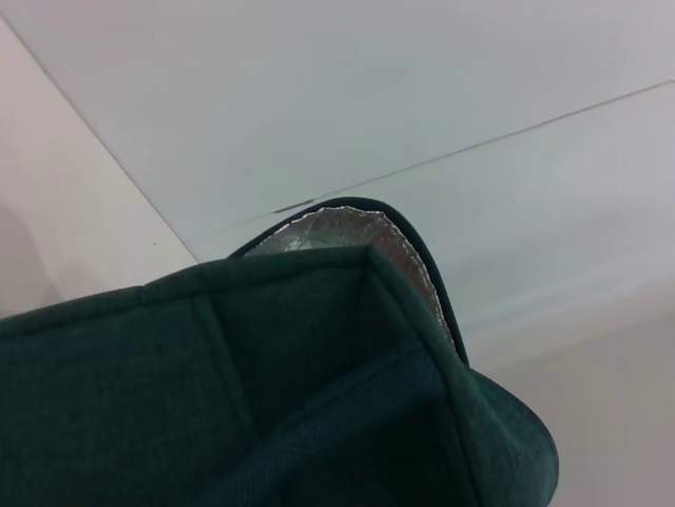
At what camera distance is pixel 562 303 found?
1115mm

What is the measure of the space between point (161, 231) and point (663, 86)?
500 millimetres

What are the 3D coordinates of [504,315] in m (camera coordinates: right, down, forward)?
(0.297, 0.101, 1.102)

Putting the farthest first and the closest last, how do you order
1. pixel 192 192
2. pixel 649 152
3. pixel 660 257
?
pixel 660 257 → pixel 649 152 → pixel 192 192

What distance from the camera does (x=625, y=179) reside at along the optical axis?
767 millimetres

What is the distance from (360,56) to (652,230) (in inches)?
24.46

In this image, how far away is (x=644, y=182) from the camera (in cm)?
78.4

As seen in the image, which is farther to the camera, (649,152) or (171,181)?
(649,152)

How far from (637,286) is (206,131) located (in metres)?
0.888

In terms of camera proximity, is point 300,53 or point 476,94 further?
point 476,94

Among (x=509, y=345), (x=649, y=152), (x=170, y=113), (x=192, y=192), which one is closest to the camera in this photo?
(x=170, y=113)

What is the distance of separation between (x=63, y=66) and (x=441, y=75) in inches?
11.38

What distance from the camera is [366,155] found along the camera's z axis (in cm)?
60.9

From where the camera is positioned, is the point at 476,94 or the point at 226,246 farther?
the point at 226,246

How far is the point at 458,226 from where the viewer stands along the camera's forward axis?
2.542 ft

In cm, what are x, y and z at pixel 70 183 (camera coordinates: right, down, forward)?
(-17.3, -4.8, 43.0)

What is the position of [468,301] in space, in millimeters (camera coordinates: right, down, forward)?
(216, 71, 1006)

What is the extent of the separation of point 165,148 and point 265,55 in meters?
0.125

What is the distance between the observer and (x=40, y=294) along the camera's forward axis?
1.114 ft

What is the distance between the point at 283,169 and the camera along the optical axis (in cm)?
59.9

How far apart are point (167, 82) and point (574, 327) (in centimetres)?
102.0

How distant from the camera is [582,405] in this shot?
4.243ft

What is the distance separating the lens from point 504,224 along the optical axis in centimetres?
80.0
